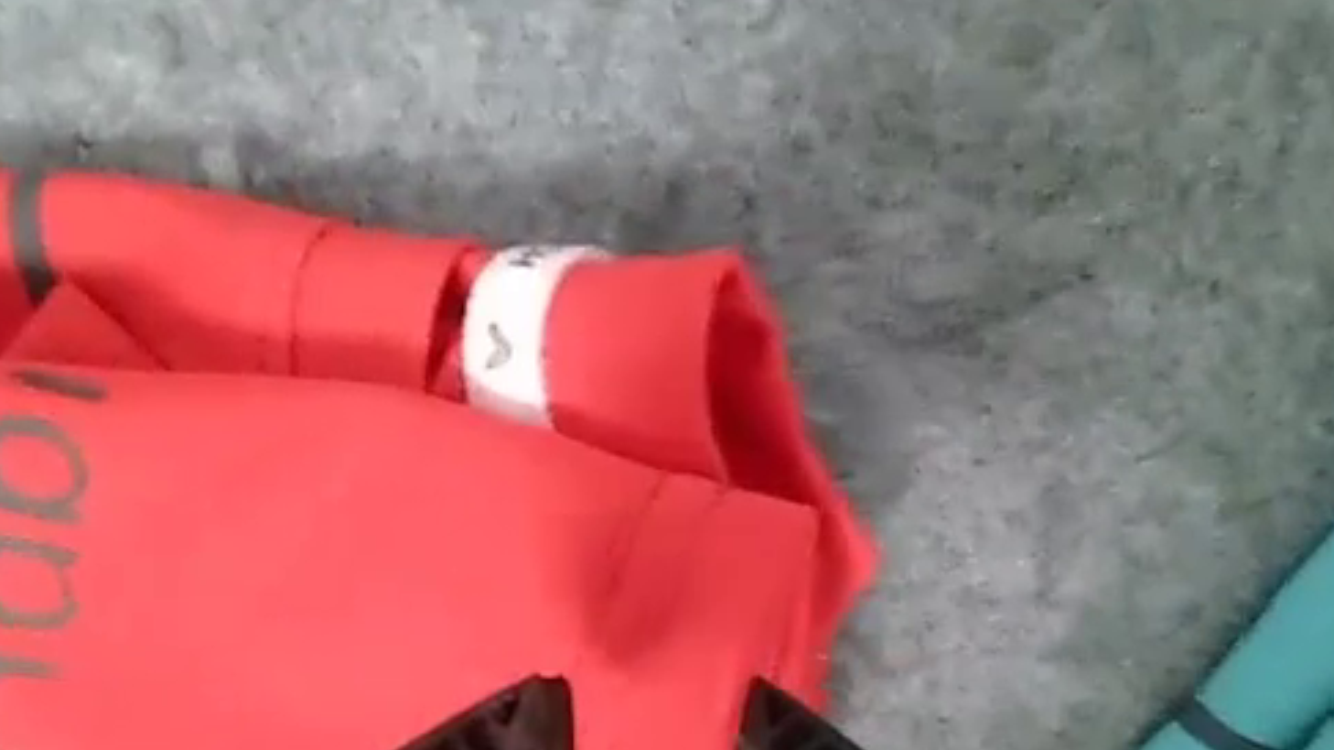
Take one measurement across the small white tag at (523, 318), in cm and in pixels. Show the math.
Real size: about 2.1 cm
Opposite edges: (491, 410), (549, 246)
Size in the image = sqrt((549 - 491)^2 + (410 - 246)^2) = 174 px
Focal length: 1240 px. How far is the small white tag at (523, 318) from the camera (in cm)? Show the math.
Distance = focal length * real size / size in the image = 1240 * 2.1 / 174 = 15.0 cm
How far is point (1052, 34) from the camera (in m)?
0.15
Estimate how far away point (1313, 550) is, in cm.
17.0
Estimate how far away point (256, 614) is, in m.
0.15
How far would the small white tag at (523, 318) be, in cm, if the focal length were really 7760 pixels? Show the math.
Distance = focal length * real size / size in the image = 7760 * 2.1 / 174 = 93.7 cm
